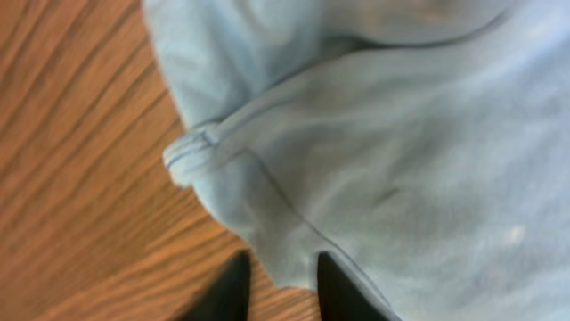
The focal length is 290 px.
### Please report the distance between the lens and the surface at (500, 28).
approximately 85 millimeters

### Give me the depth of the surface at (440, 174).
approximately 99 millimeters

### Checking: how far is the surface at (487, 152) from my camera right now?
approximately 94 millimeters

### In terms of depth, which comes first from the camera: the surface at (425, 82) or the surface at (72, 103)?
the surface at (425, 82)

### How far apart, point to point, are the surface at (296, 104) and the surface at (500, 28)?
approximately 65 millimeters

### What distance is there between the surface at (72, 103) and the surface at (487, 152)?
approximately 167 millimeters

